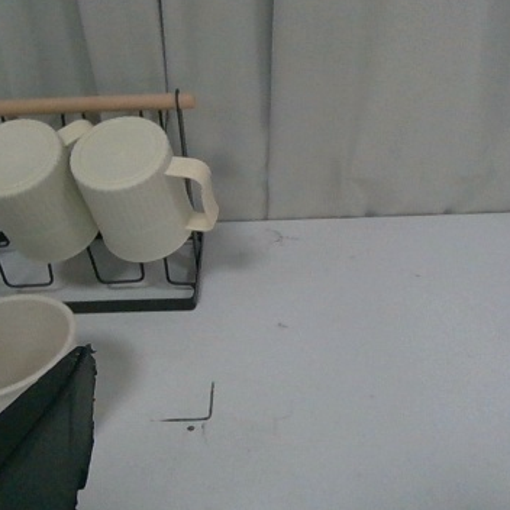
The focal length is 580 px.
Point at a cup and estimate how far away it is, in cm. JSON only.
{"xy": [129, 176], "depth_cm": 41.2}
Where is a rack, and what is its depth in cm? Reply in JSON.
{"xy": [132, 289], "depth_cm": 52.6}
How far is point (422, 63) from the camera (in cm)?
52.6
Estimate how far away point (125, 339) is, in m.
0.481
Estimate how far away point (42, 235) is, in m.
0.446
